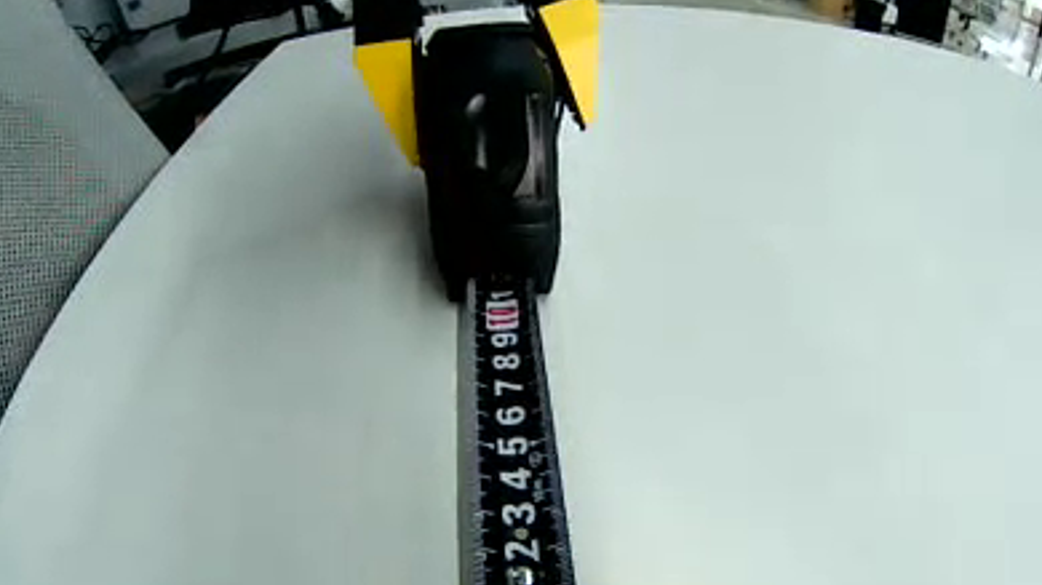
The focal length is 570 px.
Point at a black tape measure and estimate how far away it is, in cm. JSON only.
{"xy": [519, 519], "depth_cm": 13.2}
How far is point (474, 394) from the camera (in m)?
0.163
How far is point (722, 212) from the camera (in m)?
0.240
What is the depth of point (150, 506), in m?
0.148
